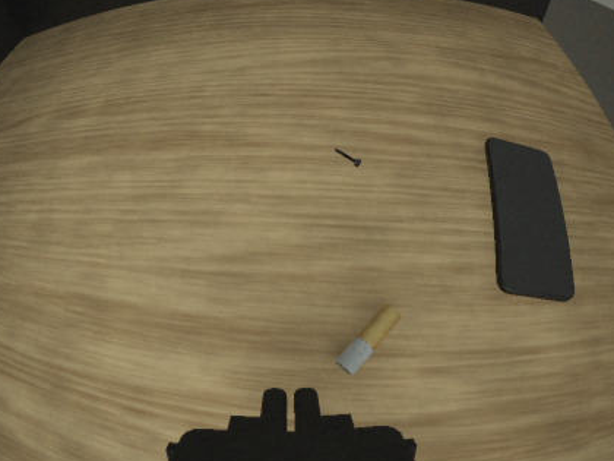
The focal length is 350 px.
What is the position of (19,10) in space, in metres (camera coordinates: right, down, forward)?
(-0.606, -0.474, 0.463)

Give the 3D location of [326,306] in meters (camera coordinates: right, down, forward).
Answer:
(0.013, 0.051, 0.233)

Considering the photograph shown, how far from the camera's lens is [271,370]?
213mm

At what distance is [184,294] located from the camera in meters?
0.24

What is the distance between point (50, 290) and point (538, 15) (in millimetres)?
808

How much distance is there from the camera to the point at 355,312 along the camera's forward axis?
23.0cm

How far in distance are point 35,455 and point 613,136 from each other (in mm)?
683

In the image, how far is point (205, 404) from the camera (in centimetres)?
20.1

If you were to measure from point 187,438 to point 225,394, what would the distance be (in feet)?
0.37

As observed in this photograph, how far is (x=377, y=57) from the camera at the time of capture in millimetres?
371

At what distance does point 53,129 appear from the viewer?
0.34 metres

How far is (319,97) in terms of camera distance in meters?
0.34

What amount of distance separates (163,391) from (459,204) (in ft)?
0.87

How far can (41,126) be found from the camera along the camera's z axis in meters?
0.35
